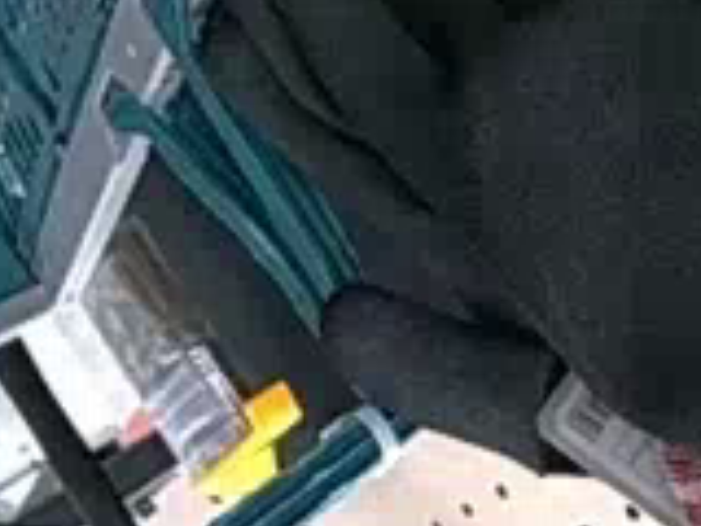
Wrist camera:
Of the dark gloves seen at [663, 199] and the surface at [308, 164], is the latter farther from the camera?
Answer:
Yes
